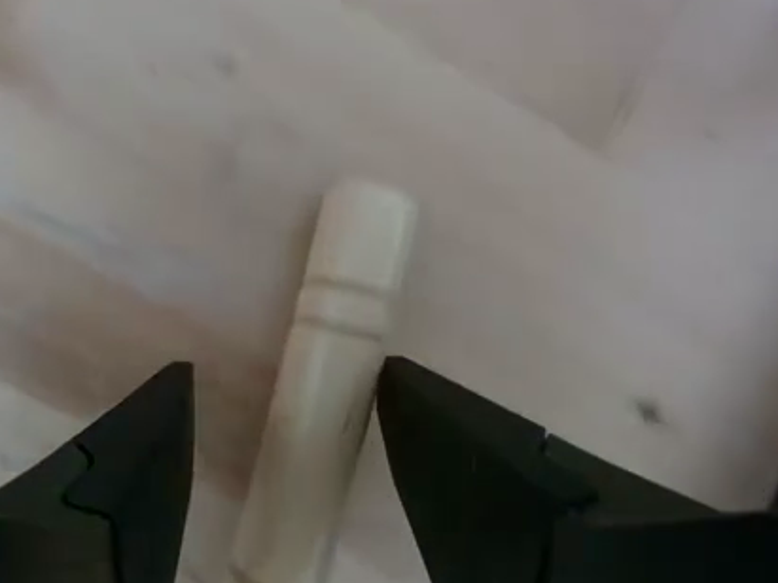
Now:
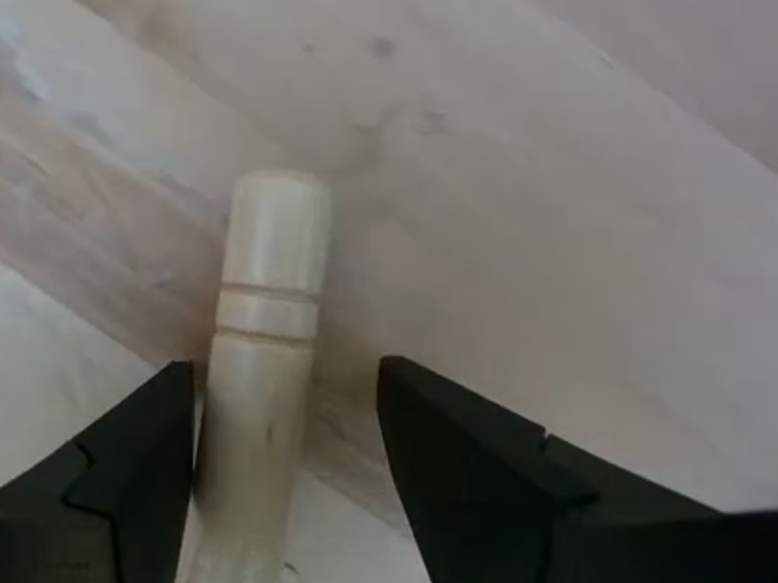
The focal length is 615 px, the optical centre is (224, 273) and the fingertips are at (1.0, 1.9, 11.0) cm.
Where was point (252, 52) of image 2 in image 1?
[101, 79]
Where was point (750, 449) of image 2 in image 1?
[601, 397]
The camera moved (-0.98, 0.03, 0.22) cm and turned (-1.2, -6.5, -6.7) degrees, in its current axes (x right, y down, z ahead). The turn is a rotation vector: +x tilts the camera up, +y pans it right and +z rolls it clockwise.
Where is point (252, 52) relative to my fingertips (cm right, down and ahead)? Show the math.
Match in image 1: (101, 79)
Lens distortion: small
Without the rotation = (101, 79) rotated by (1.2, 6.5, 6.7) degrees = (195, 59)
Shift in x = 195 − 252 = -57 px
Pixels from centre = 195 − 224 = -29 px
Depth = (focal length × move right − pixels from centre × move ahead) ÷ shift = (615 × (-0.98) − (-29) × 0.22) ÷ (-57) = (-602.7 − (-6.38)) ÷ (-57) = -596.32 ÷ (-57) = 10.5 cm
Right of the camera = (x − centre x) × depth ÷ focal length = (252 − 224) × 10.5 ÷ 615 = 0.5 cm
Down from the camera = (y − centre y) × depth ÷ focal length = (52 − 273) × 10.5 ÷ 615 = -3.8 cm
From the fingertips = (right, down, depth) − fingertips = (0.5, -3.8, 10.5) − (1.0, 1.9, 11.0) = (-0.5, -5.7, -0.5) cm
Is that point where the fingertips would close? no
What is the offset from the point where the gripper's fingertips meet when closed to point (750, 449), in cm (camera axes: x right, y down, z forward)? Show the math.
Match in image 1: (601, 397)
Lens distortion: small
Without the rotation = (601, 397) rotated by (1.2, 6.5, 6.7) degrees = (684, 444)
Shift in x = 684 − 750 = -66 px
Pixels from centre = 684 − 224 = 460 px
Depth = (focal length × move right − pixels from centre × move ahead) ÷ shift = (615 × (-0.98) − 460 × 0.22) ÷ (-66) = (-602.7 − 101.2) ÷ (-66) = -703.9 ÷ (-66) = 10.7 cm
Right of the camera ≈ 9.3 cm
Down from the camera ≈ 3.1 cm
From the fingertips = (right, down, depth) − fingertips = (9.3, 3.1, 10.7) − (1.0, 1.9, 11.0) = (8.3, 1.2, -0.3) cm
Is that point where the fingertips would close? no
